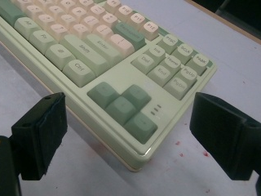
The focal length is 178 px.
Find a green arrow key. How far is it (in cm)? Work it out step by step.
Pixel: (124, 107)
Edges: (113, 102), (129, 117)
Size in pixels = √((129 - 113)² + (117 - 102)²) = 22 px
Real size ≈ 1.6 cm
Depth = focal length × real size / size in pixels = 178 × 1.6 / 22 = 12.9 cm
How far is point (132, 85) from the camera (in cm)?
15.1
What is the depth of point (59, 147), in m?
0.130
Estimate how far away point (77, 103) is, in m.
0.135
